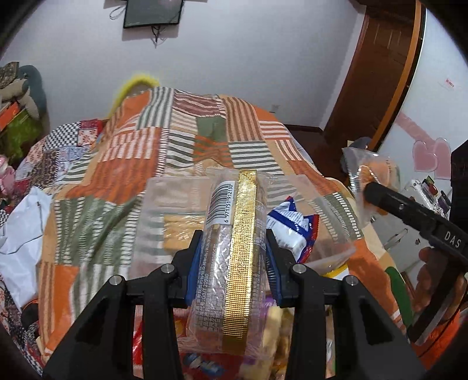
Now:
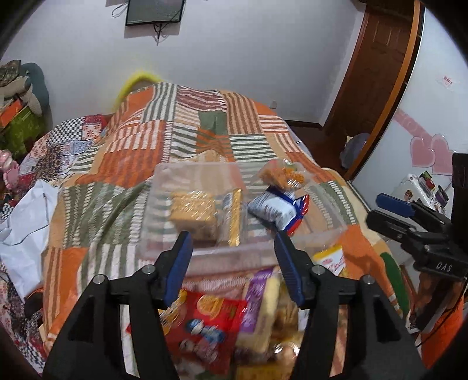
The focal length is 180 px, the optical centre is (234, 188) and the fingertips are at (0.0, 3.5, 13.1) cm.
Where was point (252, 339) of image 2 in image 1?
[253, 370]
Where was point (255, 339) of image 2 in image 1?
[256, 370]
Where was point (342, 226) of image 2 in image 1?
[347, 242]
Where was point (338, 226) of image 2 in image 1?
[344, 242]
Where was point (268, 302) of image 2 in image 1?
[270, 332]
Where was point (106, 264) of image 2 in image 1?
[97, 286]
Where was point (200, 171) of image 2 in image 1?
[197, 183]
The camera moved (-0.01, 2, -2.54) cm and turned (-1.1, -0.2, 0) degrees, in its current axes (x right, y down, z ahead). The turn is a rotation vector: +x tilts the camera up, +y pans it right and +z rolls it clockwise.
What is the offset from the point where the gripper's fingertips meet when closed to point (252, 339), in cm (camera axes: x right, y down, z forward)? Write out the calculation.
Match in image 1: (253, 370)
Lens distortion: too large to triangulate
Depth ≈ 12.7 cm
Right of the camera ≈ 1.7 cm
Down from the camera ≈ 14.5 cm
From the fingertips = (right, down, depth) - fingertips = (1.7, 14.5, 12.7) - (0.0, 3.5, 13.1) = (1.7, 11.0, -0.4) cm
Between the fingers? no
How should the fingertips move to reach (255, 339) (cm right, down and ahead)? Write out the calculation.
Match in image 1: (256, 370)
Lens distortion: too large to triangulate
Depth ≈ 12.7 cm
Right of the camera ≈ 2.0 cm
Down from the camera ≈ 14.5 cm
From the fingertips = (right, down, depth) - fingertips = (2.0, 14.5, 12.7) - (0.0, 3.5, 13.1) = (2.0, 11.0, -0.4) cm
Between the fingers? no
